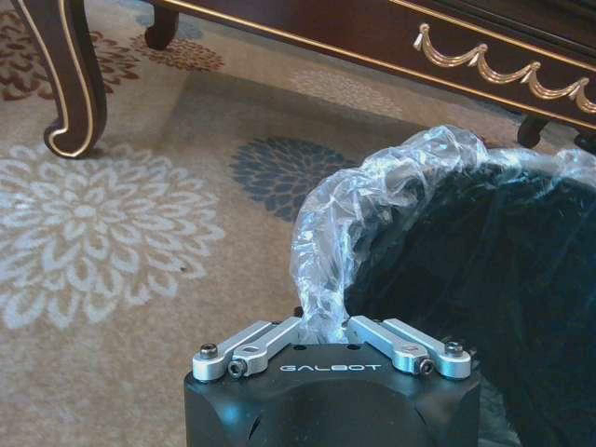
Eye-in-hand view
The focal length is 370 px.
the depth at pixel column 33, row 250? Give it in centimetres. 52.6 cm
Judge whether pixel column 86, row 356 lies more than 60 cm away from the camera. No
which is nearer, pixel column 69, row 71 or pixel column 14, row 61 Pixel column 69, row 71
Is pixel column 343, row 78 farther from the camera than pixel column 140, row 388? Yes
20 cm — is pixel column 3, row 376 closer than that to the camera? No
What's the length of the vector from pixel column 3, row 376 to pixel column 86, row 356? Give it in centimetres. 7.9 cm
If you stretched a string from pixel column 14, row 61 straight to pixel column 69, row 71, how long would it be? Give it in centimetres. 46.8 cm
